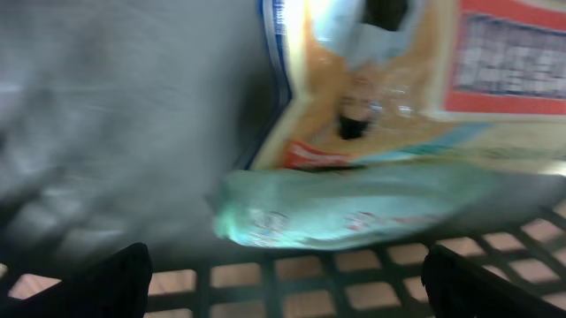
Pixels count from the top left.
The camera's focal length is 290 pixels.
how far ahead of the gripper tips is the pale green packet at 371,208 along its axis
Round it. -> 3 cm in the pointing direction.
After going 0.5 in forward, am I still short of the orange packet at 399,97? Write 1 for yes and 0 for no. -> 1
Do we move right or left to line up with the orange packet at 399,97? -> I'd say right.
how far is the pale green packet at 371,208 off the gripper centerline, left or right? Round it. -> Close to 4 cm to the right.
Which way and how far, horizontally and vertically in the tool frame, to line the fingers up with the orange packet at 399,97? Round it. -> It's 4 cm to the right and 5 cm up in the gripper's frame.
